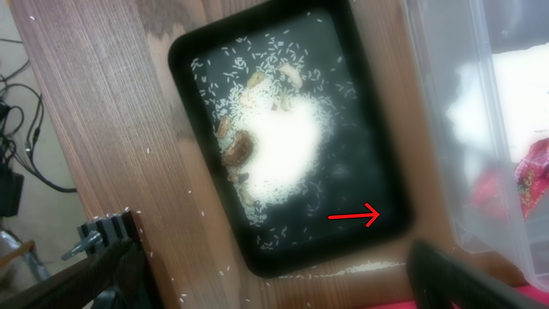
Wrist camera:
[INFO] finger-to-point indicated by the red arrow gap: 10 inches
